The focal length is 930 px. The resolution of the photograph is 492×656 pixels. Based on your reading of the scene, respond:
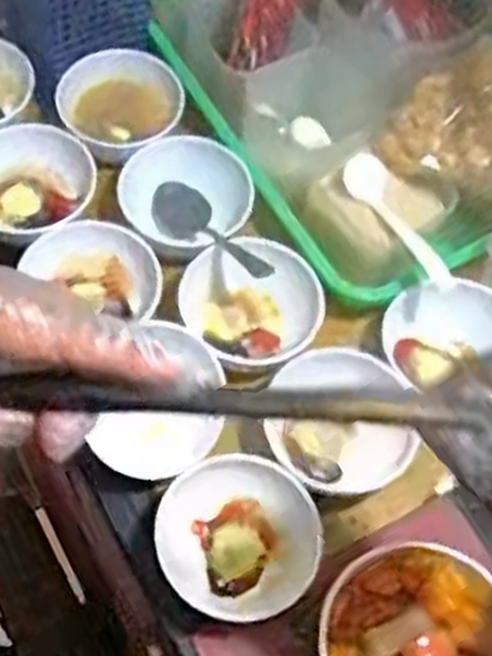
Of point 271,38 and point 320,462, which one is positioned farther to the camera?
point 271,38

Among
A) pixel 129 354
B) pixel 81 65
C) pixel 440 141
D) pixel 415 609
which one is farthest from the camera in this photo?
pixel 81 65

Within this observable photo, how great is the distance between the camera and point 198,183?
0.681 metres

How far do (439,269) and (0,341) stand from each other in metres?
0.358

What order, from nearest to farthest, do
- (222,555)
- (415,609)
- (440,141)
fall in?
(415,609) < (222,555) < (440,141)

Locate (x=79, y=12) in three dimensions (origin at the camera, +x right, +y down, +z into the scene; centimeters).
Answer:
(-12.9, -24.4, 70.6)

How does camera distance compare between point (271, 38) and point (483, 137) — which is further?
point (271, 38)

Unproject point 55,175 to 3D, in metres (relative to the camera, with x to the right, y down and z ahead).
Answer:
(-0.139, -0.111, 0.671)

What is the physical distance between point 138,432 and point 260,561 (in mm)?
126

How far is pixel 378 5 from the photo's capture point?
710 millimetres

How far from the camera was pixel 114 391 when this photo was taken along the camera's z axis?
1.139 ft

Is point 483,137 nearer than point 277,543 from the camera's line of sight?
No

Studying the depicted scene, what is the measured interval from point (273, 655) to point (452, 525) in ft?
0.456

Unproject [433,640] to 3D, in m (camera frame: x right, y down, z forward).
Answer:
(0.097, 0.163, 0.503)

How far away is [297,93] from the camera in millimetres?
734

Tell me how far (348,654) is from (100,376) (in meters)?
0.247

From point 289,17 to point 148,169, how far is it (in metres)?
0.174

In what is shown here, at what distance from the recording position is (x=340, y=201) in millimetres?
634

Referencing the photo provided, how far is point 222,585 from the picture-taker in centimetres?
56.0

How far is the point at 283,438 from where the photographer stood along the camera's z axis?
60.5 centimetres

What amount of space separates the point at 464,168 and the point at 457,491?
20.8 cm

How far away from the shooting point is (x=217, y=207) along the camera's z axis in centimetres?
68.4

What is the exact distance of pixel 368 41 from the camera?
716 mm
